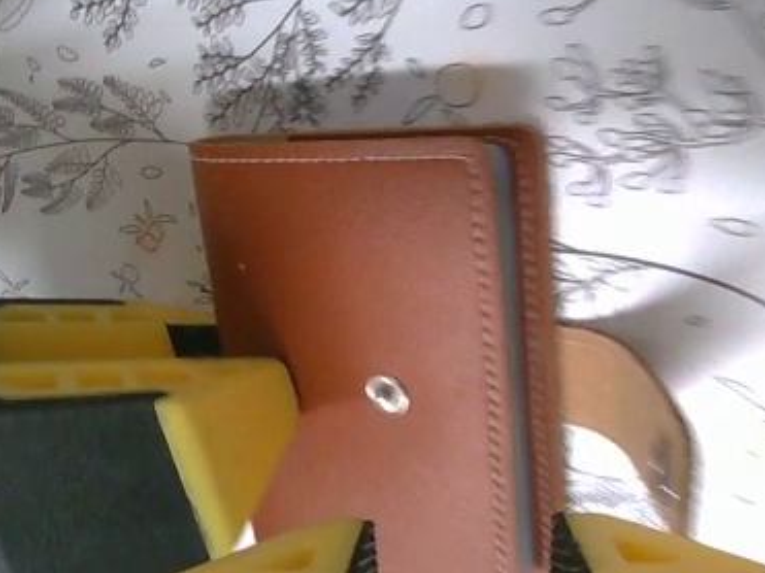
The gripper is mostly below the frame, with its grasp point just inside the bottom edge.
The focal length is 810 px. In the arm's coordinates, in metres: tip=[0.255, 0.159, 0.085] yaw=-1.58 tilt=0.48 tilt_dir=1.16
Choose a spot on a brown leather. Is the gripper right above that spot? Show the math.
Brown leather: at (355, 264)
Spot straight below the gripper: (623, 338)
Error right in the image ≈ -0.049 m
Error up in the image ≈ 0.015 m
Image right, in the arm's axes = (cos(yaw), sin(yaw)) = (cos(-1.58), sin(-1.58)) = (-0.009, -1.000)
Image up, in the arm's axes = (-sin(yaw), cos(yaw)) = (1.000, -0.009)
Move = error right × image right + error up × image up = -0.049 × (-0.009, -1.000) + 0.015 × (1.000, -0.009) = (0.015, 0.049) m
Goal = tip + move = (0.255, 0.159) + (0.015, 0.049) = (0.270, 0.208) m
Length of the move = √(0.015² + 0.049²) = 0.051 m
Lined up (within 0.02 m)? 0.051 ≥ 0.02, so no
